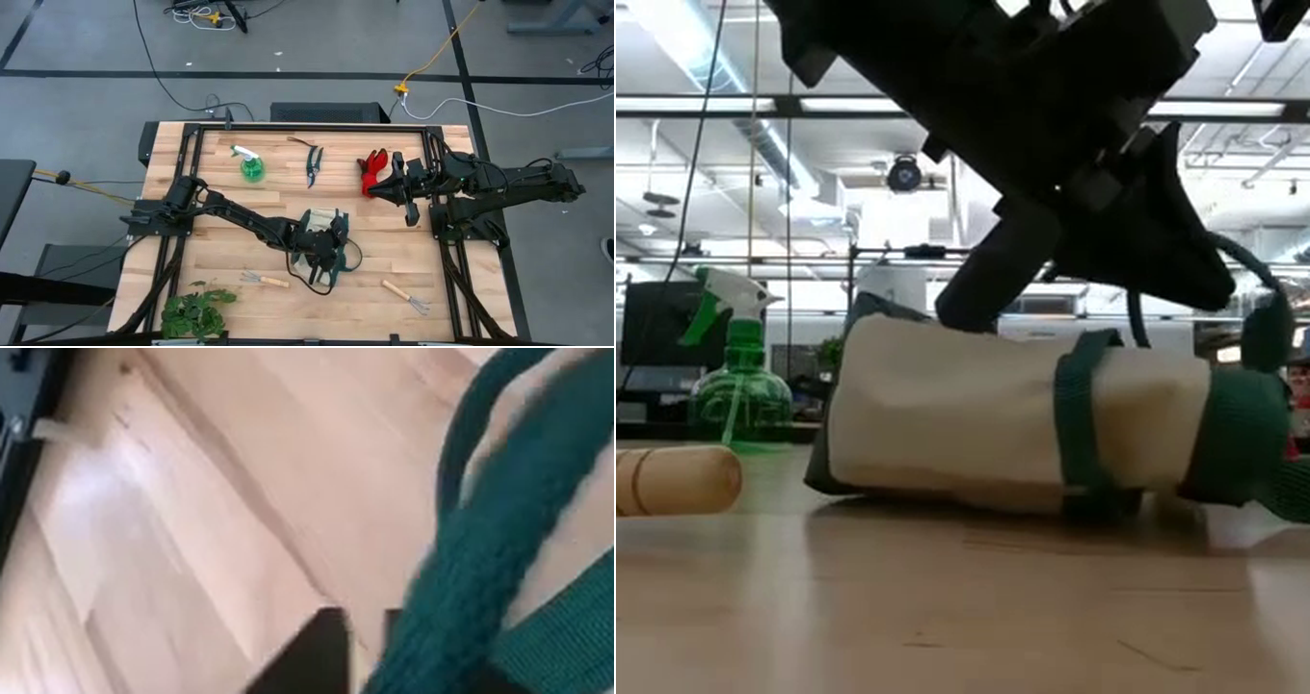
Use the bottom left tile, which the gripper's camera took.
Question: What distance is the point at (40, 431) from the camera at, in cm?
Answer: The depth is 40.3 centimetres.

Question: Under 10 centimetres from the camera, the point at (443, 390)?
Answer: No

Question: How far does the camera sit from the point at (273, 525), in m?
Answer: It's 0.264 metres away.

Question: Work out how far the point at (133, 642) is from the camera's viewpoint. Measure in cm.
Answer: Maybe 33.7 centimetres.

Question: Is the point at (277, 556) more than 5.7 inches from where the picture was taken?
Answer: Yes

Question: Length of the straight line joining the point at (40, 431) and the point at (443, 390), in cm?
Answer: Around 27.4 centimetres, point to point.

